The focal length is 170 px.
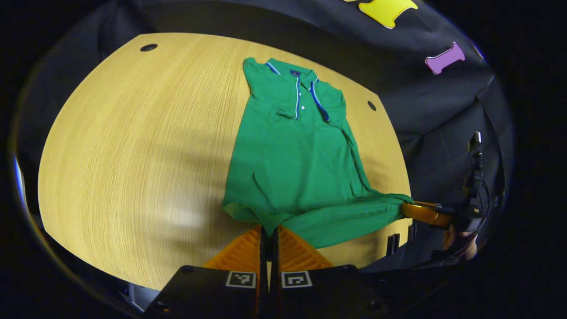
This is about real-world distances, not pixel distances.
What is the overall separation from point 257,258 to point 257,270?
1.4cm

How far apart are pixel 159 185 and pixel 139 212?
0.057 metres

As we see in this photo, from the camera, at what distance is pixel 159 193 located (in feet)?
0.593

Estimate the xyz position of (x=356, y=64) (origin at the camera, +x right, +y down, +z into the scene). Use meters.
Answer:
(0.267, -0.378, 0.466)

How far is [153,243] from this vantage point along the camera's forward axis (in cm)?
15.0

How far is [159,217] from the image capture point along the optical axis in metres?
0.169

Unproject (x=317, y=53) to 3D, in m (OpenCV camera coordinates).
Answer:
(0.117, -0.385, 0.429)

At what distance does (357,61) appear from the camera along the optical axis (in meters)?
0.445

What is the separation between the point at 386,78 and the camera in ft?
1.612

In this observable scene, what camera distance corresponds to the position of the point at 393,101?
22.80 inches

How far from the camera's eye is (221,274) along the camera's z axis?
0.061m

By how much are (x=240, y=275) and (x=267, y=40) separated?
55.4 centimetres

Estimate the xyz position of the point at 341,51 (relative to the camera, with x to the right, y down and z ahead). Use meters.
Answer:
(0.196, -0.392, 0.411)

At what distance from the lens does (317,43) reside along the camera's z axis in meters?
0.387

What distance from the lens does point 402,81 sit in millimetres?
479
